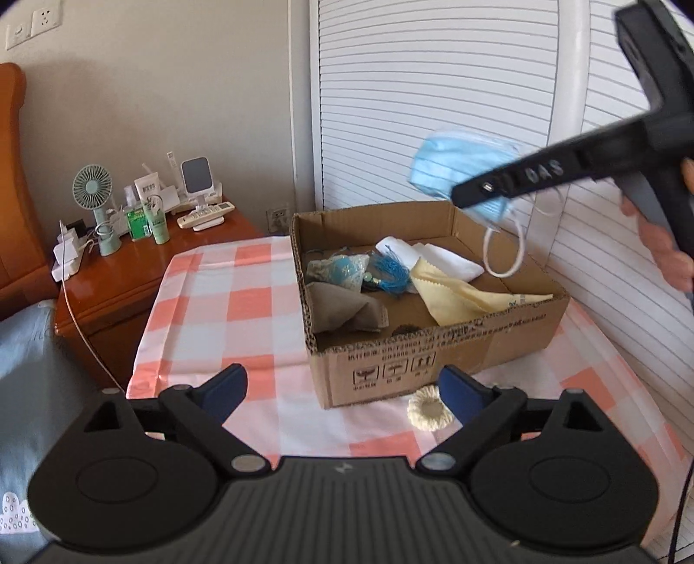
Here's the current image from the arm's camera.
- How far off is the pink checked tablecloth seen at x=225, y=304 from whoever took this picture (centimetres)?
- About 37.6 cm.
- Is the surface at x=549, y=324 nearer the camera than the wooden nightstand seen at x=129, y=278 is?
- yep
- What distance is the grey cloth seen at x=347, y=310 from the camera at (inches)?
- That's 11.7 in.
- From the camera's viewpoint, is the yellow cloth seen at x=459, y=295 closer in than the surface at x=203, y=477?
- nope
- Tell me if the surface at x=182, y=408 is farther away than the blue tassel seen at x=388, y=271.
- nope
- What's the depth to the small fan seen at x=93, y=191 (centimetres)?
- It's 52.2 cm away.
